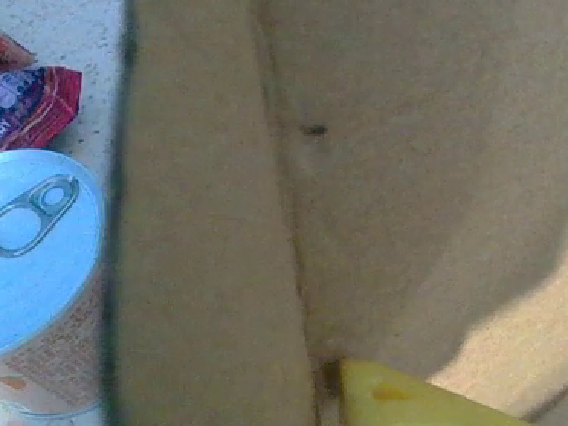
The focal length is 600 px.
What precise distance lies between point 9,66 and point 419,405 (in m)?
0.271

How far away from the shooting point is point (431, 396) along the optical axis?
0.072 meters

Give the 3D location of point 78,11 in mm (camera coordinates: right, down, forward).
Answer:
(-123, -121, 355)

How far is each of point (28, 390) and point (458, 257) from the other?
0.507ft

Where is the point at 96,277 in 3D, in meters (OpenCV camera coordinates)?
(-0.057, 0.019, 0.186)

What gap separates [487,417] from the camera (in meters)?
0.067

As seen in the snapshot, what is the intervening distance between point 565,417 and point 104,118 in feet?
0.795

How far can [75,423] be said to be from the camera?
0.221 metres

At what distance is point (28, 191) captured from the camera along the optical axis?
7.92 inches

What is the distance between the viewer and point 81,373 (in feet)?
0.665

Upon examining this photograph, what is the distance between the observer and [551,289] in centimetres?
13.6

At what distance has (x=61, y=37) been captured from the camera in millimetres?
343

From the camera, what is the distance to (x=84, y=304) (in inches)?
7.22

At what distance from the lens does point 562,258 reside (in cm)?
13.0

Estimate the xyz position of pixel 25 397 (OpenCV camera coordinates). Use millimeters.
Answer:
(-85, 60, 203)
